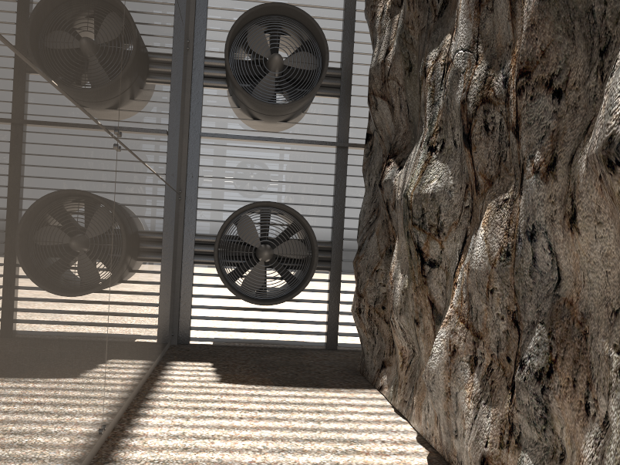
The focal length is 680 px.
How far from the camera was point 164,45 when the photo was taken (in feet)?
27.5

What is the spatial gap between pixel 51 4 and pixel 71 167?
0.97 meters

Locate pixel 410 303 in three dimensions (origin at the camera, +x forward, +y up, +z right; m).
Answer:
(6.98, -0.73, 1.03)

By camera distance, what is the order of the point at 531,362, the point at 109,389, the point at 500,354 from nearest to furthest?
the point at 531,362 < the point at 500,354 < the point at 109,389

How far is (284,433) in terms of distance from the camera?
20.8 feet

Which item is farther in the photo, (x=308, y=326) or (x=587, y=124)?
(x=308, y=326)

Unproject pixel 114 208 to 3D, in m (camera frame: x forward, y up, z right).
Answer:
(5.57, 0.19, -1.59)

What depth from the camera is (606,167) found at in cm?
308

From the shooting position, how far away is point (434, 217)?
621 centimetres

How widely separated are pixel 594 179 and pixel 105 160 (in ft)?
11.1

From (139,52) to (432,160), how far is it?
9.59 ft

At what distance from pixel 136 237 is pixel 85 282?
7.40 ft

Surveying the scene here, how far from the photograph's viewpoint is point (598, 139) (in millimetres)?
3258

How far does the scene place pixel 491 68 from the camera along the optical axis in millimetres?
5337

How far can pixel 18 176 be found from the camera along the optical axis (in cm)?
314

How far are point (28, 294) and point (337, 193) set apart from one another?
349 inches

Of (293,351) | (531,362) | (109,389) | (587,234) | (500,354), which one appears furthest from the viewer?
(293,351)

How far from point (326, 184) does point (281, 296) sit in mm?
2246

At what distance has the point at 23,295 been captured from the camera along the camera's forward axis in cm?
329

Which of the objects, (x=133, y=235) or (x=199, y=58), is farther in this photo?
(x=199, y=58)

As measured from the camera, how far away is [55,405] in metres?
3.97

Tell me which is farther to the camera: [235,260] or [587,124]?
[235,260]

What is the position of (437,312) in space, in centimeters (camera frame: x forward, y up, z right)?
(632, -75, 118)
